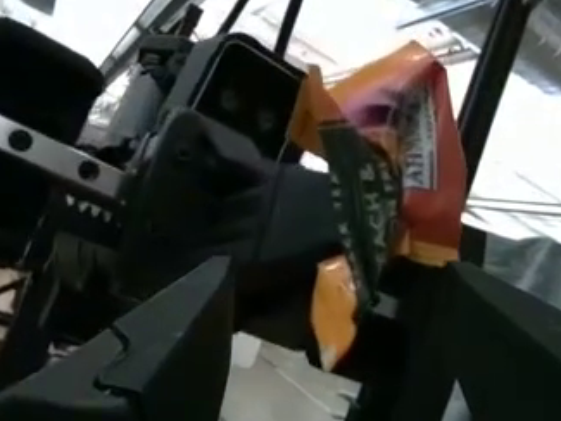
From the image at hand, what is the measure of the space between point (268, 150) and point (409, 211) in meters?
0.115

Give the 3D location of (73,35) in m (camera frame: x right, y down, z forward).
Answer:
(-1.628, -1.380, 4.393)

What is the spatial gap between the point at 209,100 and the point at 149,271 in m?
0.084

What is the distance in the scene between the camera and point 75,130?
0.579 feet

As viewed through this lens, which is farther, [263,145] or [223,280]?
[263,145]

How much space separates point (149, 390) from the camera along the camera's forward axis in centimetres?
6.2

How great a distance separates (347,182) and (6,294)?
1.765 m

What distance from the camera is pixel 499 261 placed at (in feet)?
8.267

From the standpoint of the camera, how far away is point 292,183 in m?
0.151

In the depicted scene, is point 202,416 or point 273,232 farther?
point 273,232

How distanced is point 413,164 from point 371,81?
22mm

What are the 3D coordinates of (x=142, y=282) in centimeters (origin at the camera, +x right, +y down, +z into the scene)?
(-3.9, 2.0, 16.2)

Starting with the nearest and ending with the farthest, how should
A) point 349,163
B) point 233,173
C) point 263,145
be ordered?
point 349,163, point 233,173, point 263,145

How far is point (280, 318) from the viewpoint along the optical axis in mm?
169

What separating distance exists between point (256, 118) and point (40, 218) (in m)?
0.095

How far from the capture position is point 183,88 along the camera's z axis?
0.749 feet

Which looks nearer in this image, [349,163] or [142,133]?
[349,163]

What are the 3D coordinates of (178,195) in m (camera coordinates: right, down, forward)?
(-0.031, -0.005, 0.170)

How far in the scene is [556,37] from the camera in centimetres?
245.9

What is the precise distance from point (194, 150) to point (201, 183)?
1.0 centimetres

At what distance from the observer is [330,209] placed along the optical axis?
0.140 m

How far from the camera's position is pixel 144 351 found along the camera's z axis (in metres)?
0.069

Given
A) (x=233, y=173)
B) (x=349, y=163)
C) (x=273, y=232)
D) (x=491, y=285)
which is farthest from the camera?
(x=233, y=173)
